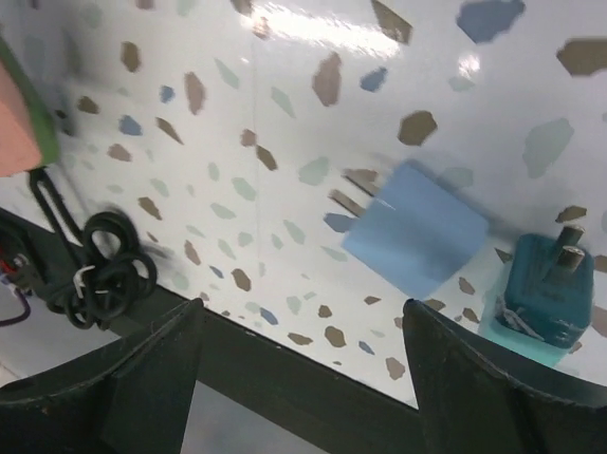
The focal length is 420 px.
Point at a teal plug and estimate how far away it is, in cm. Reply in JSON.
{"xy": [550, 295], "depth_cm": 13.5}
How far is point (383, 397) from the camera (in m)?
0.274
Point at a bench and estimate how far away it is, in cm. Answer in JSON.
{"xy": [309, 116], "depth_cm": 17.6}
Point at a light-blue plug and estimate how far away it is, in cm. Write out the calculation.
Location: (415, 227)
Edges: (373, 199), (460, 268)
Span in the image = √((460 - 373)² + (268 - 199)²) = 111 px
Real span ≈ 4.1 cm
Depth = focal length · real span / span in the image = 420 · 4.1 / 111 = 15.5 cm
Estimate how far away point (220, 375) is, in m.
0.368
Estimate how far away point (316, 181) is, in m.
0.195
